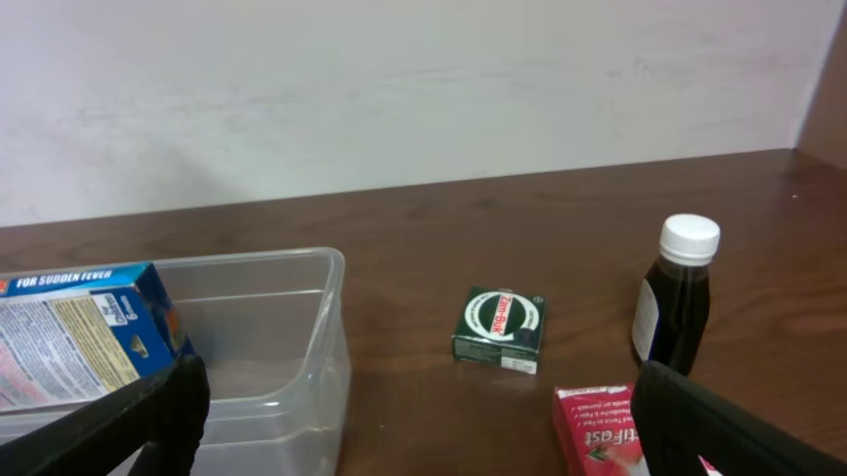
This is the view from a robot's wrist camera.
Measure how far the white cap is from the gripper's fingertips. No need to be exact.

~22cm.

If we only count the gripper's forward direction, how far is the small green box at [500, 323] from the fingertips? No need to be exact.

~19cm.

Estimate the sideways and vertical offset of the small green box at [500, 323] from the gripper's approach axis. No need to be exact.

6cm right, 12cm down.

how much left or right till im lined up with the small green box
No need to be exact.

6cm right.

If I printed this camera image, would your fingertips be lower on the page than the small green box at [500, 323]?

Yes.

